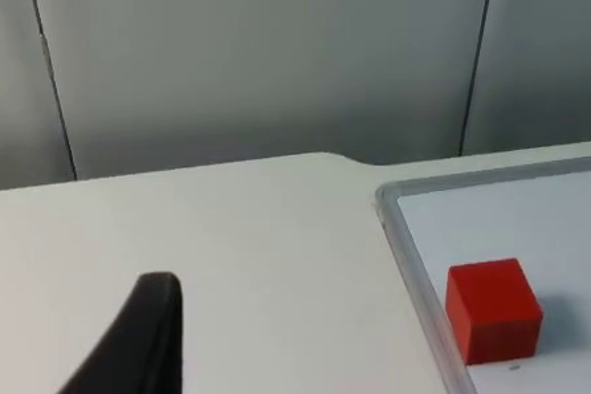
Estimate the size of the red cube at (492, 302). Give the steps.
True size ≈ 6.8 cm
Opposite edges: (488, 261), (500, 360)
Size in the image = √((500 − 488)² + (360 − 261)²) = 100 px
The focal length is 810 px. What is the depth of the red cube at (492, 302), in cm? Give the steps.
Distance = focal length × true size / size in the image = 810 × 6.8 / 100 = 55.1 cm
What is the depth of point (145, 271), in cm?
67.7
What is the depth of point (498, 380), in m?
0.573
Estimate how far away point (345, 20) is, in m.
0.740
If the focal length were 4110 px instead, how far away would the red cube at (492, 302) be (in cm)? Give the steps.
Distance = focal length × true size / size in the image = 4110 × 6.8 / 100 = 279.5 cm
